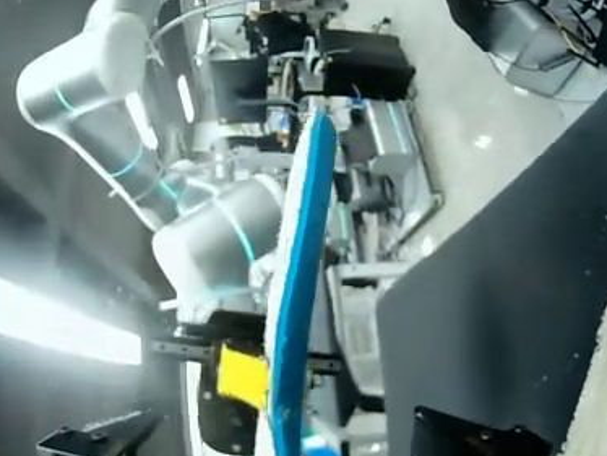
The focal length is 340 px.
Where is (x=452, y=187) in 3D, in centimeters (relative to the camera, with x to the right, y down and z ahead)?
(74.7, -23.0, 162.8)

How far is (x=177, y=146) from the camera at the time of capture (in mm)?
5618

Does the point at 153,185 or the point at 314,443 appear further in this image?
the point at 314,443

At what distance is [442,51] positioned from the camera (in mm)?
1569

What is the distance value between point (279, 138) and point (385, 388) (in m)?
2.024

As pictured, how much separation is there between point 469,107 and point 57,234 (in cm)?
332.6

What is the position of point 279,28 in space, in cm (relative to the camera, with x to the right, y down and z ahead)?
(-24.9, -243.1, 362.5)

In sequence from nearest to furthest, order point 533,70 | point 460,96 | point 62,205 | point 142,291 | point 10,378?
point 533,70 < point 460,96 < point 10,378 < point 62,205 < point 142,291

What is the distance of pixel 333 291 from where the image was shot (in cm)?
125.6

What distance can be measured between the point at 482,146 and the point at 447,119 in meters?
0.353

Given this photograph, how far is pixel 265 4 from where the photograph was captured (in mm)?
3500

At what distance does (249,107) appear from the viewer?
218.4 centimetres

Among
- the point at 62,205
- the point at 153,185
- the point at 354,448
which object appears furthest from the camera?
the point at 62,205

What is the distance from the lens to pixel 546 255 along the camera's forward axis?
221mm

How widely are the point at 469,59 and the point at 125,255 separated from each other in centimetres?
427.0

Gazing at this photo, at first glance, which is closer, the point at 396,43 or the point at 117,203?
the point at 396,43

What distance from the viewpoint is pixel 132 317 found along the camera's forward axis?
13.542ft

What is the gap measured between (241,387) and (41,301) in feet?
7.293

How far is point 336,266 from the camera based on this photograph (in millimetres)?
1312

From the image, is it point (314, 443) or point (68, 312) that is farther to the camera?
point (68, 312)

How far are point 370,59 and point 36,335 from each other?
2.631 metres

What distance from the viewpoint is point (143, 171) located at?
49.3cm

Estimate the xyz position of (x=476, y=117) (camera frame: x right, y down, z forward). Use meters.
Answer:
(0.774, -0.534, 1.371)
